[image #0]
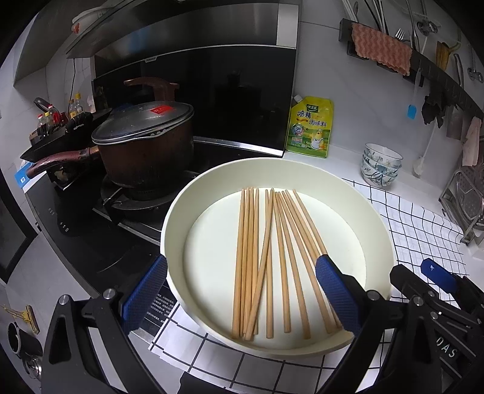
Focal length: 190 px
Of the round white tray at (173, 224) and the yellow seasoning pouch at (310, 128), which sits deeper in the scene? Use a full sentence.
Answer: For the round white tray at (173, 224) versus the yellow seasoning pouch at (310, 128), the deeper object is the yellow seasoning pouch.
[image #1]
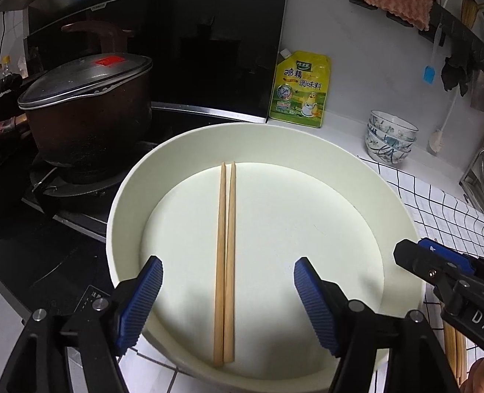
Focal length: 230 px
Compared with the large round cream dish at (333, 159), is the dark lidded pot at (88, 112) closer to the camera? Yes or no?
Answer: Yes
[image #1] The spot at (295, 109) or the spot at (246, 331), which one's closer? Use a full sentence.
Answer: Between the spot at (246, 331) and the spot at (295, 109), the one that comes first in depth is the spot at (246, 331).
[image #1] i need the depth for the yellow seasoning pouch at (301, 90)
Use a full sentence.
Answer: The range from the camera to the yellow seasoning pouch at (301, 90) is 468 millimeters.
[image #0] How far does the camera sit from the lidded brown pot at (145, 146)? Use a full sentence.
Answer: The lidded brown pot at (145, 146) appears at a camera distance of 229 millimeters.
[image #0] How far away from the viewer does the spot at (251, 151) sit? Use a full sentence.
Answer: The spot at (251, 151) sits 521 millimeters from the camera.
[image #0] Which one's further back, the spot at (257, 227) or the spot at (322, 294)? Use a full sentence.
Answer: When the spot at (257, 227) and the spot at (322, 294) are compared by camera distance, the farther is the spot at (257, 227).
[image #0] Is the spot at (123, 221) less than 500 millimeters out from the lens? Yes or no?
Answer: Yes
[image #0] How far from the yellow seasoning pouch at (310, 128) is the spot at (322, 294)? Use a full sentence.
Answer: The estimated distance from the yellow seasoning pouch at (310, 128) to the spot at (322, 294) is 448 millimeters.
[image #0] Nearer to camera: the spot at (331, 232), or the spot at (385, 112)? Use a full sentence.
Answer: Of the spot at (331, 232) and the spot at (385, 112), the camera is closer to the spot at (331, 232).
